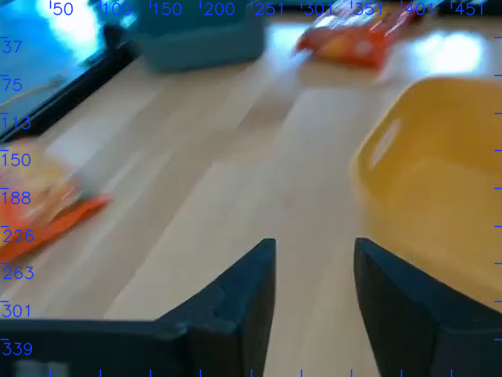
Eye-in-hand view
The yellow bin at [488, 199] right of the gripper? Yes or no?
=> Yes
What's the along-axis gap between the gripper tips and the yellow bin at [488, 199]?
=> 6.0 in
